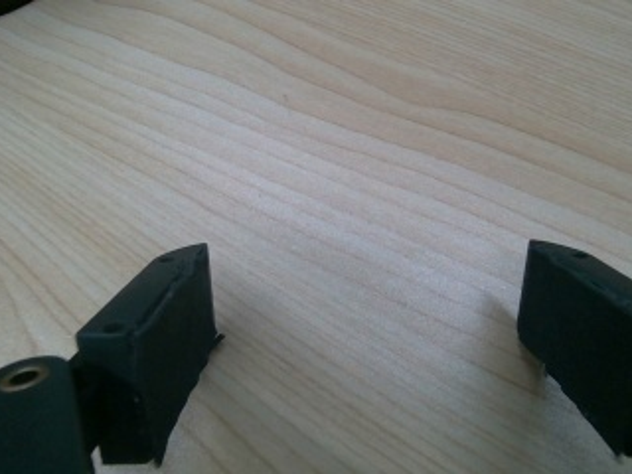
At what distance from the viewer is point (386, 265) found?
0.371 ft

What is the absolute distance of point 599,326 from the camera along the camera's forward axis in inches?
2.62

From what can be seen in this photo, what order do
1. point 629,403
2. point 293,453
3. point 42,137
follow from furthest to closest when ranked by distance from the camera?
point 42,137 → point 293,453 → point 629,403

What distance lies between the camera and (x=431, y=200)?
0.123 m

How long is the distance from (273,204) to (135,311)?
6.3 cm

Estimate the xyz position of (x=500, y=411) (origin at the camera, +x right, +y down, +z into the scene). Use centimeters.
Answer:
(4.2, 3.9, 9.5)

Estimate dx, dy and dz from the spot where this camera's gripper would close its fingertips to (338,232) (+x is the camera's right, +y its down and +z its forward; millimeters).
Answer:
(-6, -8, 6)

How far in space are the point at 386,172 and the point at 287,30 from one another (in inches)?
2.93

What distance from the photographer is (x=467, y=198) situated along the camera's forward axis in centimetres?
12.3

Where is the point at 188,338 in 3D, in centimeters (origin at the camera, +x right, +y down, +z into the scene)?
(-2.3, 1.8, 7.7)

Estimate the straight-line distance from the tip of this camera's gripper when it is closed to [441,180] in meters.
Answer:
0.036

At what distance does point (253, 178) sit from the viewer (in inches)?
5.03

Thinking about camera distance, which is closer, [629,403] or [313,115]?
[629,403]

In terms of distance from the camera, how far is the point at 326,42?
0.516 ft

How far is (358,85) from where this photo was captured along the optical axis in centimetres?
14.6

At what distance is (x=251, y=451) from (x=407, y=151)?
0.092 m

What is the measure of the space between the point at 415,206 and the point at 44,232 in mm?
104

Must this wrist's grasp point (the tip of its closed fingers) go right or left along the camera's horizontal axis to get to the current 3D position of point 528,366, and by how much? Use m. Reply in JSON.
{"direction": "right", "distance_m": 0.038}

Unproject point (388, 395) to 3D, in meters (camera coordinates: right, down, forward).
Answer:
(0.017, 0.036, 0.097)

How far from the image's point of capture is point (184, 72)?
0.151m

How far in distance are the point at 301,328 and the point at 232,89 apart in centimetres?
8.6

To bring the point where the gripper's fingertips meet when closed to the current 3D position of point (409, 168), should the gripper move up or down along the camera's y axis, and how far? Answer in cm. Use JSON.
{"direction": "up", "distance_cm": 2.7}

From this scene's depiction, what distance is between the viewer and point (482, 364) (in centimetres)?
10.0

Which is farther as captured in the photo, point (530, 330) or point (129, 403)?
point (530, 330)

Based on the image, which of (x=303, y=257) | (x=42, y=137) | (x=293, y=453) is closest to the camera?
(x=293, y=453)

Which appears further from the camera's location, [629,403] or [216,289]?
[216,289]

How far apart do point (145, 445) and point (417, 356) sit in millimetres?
62
